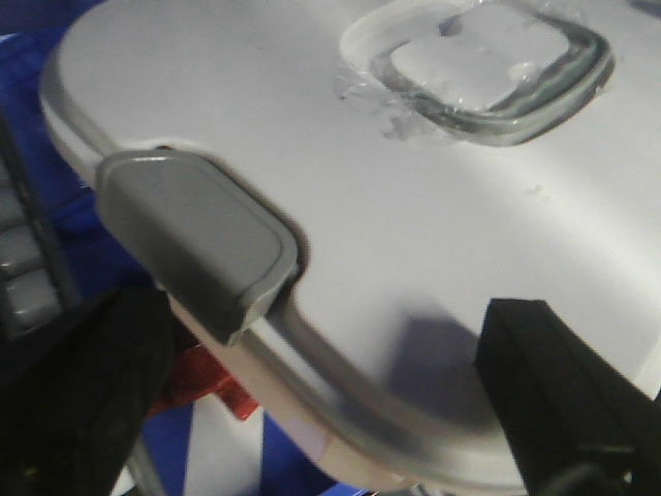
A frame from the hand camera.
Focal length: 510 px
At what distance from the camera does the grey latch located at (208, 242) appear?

The depth is 12.7 centimeters.

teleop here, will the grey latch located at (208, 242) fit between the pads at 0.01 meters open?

no

